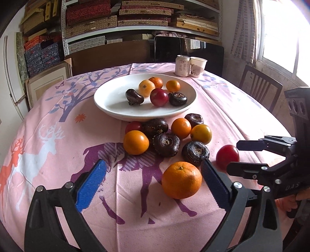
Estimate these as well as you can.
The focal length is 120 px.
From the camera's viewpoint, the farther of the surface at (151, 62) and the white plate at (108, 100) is the surface at (151, 62).
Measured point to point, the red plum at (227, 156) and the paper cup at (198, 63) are 16.4 inches apart.
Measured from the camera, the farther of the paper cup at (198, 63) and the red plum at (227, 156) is the paper cup.
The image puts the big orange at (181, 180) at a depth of 4.4 inches.
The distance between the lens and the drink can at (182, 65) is 17.0 inches.
